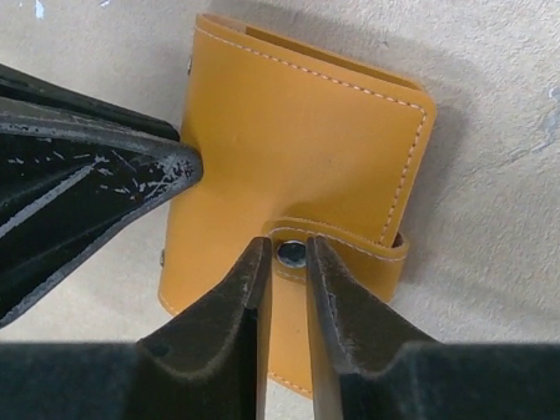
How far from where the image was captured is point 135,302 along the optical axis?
9.20 inches

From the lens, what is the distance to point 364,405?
0.047 metres

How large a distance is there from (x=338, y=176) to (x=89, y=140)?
0.066m

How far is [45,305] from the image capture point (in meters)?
0.271

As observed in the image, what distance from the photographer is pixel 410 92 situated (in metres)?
0.135

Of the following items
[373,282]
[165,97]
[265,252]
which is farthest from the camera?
[165,97]

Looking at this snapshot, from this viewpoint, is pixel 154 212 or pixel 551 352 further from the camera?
pixel 154 212

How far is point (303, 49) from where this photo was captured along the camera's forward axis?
5.95 inches

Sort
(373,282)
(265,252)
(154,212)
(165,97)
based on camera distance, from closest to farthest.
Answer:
1. (265,252)
2. (373,282)
3. (165,97)
4. (154,212)

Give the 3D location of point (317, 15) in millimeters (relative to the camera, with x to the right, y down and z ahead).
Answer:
(11, -55, 151)

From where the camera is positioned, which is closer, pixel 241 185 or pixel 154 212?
pixel 241 185

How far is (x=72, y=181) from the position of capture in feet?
0.474

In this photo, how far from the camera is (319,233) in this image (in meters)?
0.153

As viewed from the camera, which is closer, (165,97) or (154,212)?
(165,97)

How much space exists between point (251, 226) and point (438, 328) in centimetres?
6.4

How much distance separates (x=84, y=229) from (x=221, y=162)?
1.73 inches

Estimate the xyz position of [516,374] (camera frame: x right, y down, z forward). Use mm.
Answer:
(14, 10, 33)

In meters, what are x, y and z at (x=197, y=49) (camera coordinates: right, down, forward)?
(-0.024, -0.047, 0.158)

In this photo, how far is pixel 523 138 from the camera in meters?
0.134

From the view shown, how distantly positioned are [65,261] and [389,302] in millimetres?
96

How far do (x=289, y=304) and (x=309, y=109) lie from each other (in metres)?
0.061

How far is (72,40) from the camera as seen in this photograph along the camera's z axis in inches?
8.00

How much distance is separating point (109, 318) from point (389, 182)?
0.522ft
